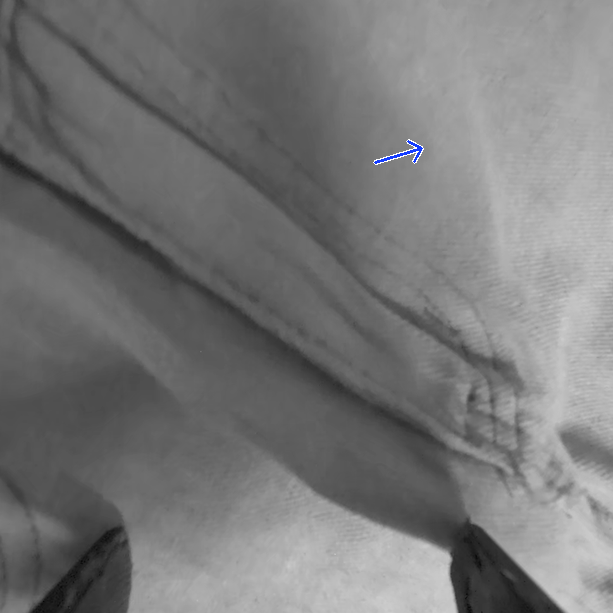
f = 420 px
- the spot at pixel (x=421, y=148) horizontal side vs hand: Right
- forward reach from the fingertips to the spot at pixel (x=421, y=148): 4 centimetres
